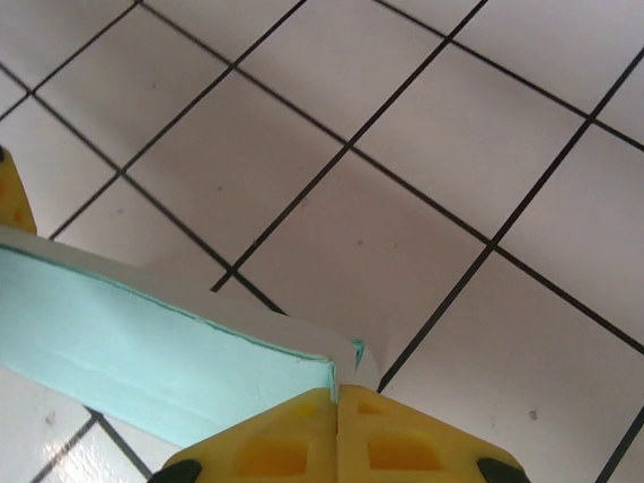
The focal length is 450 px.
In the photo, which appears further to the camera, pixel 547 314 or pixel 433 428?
pixel 547 314

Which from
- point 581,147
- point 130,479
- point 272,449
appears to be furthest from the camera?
point 581,147

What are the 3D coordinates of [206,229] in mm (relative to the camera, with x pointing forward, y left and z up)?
(257, 66, 7)

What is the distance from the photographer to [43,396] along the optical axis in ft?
0.760

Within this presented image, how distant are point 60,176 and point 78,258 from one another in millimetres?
175

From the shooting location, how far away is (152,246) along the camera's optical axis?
25.6cm

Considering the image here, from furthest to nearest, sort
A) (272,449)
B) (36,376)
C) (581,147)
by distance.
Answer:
(581,147), (36,376), (272,449)

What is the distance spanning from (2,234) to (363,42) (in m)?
0.236

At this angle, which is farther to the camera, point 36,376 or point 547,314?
point 547,314

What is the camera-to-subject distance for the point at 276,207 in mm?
257

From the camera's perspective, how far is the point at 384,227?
246mm

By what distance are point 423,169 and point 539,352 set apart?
11.5 cm

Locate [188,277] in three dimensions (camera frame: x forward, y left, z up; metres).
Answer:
(0.248, 0.074, -0.020)

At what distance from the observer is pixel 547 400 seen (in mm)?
208

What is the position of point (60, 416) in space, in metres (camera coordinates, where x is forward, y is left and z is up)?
(0.227, 0.135, -0.090)

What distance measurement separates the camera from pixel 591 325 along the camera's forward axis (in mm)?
217

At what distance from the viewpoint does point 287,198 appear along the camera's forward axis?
0.258 m

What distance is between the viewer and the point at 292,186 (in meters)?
0.261

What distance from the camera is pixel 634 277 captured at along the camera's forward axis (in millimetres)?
223

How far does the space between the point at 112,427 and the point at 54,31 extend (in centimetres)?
28.1

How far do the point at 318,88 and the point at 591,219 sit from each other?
176mm

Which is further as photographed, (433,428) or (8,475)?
(8,475)

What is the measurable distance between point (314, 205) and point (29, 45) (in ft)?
0.814
